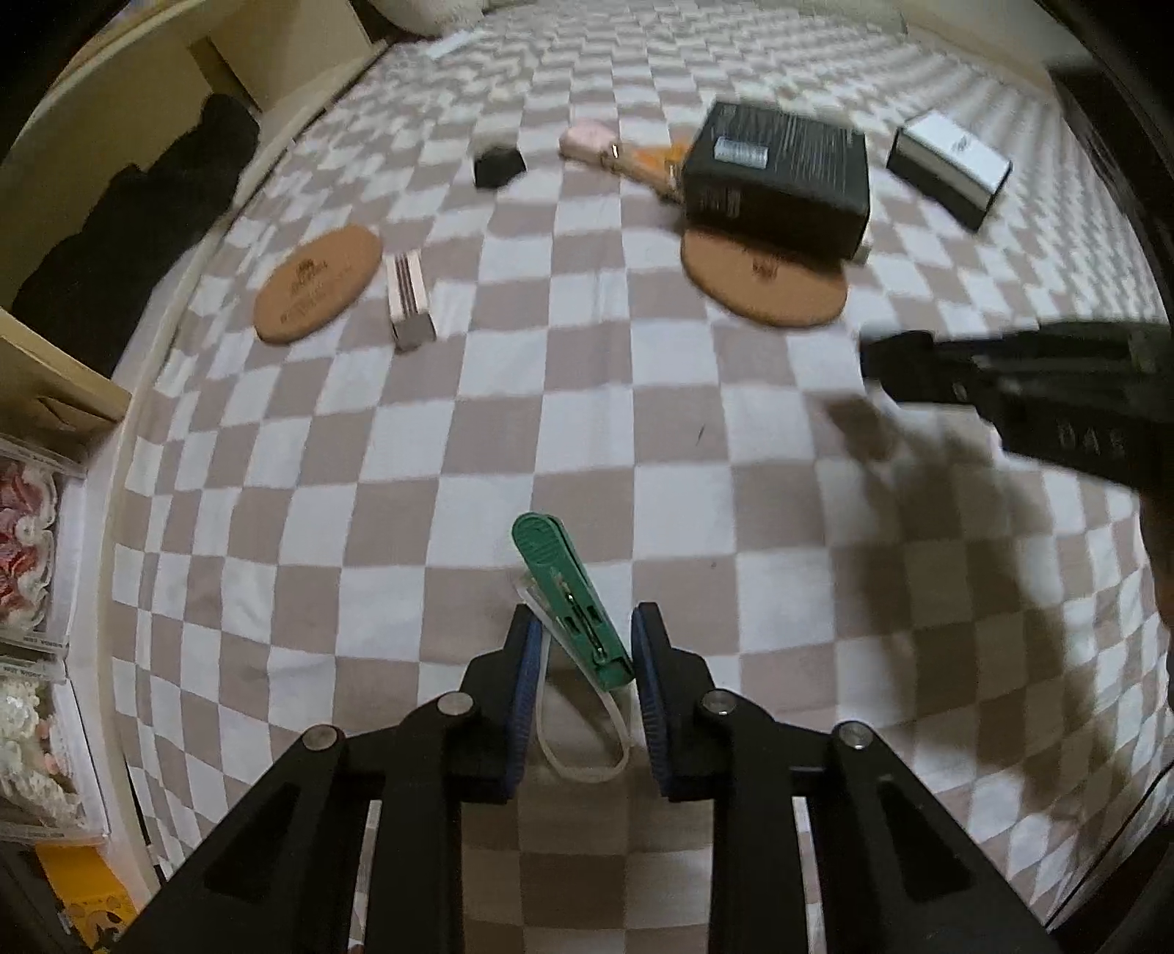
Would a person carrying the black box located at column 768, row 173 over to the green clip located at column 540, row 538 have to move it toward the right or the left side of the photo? left
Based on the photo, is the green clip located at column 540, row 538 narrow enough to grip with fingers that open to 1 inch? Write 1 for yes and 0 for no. 1
